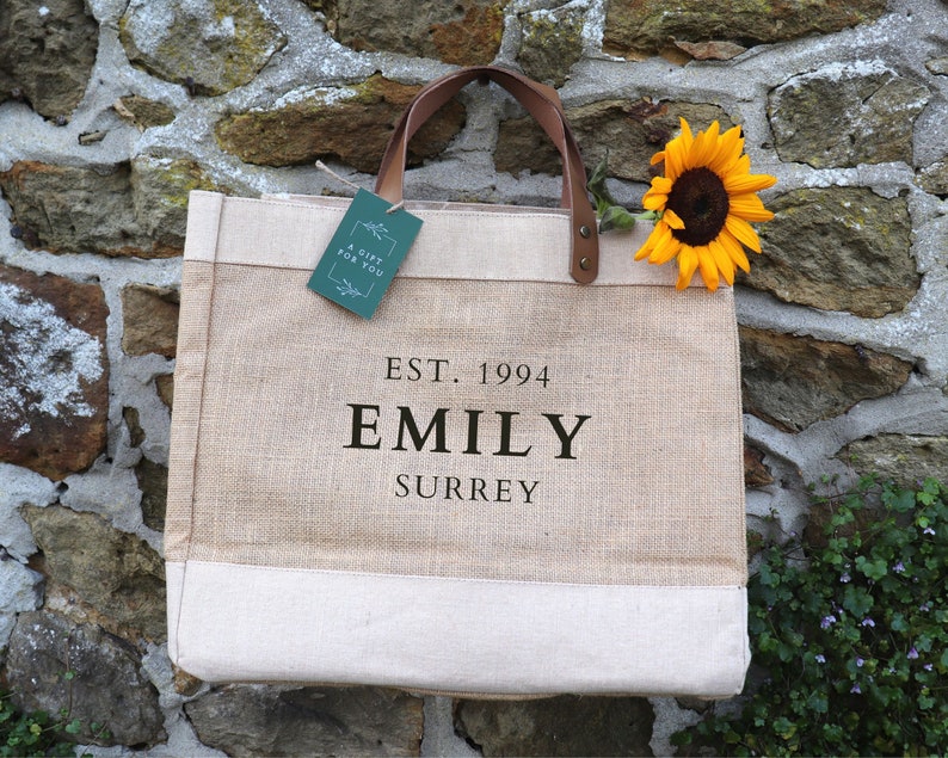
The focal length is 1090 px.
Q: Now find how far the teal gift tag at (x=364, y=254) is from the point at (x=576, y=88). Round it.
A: approximately 0.23 metres
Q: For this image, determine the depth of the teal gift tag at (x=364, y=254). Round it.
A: approximately 0.78 metres
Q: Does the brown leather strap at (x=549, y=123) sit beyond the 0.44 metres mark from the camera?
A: yes
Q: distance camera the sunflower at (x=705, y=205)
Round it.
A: approximately 0.77 metres
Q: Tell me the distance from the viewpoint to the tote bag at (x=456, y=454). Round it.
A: approximately 0.79 metres
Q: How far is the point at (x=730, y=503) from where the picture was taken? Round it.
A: approximately 0.78 metres
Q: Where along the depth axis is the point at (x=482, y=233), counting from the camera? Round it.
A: approximately 0.79 metres
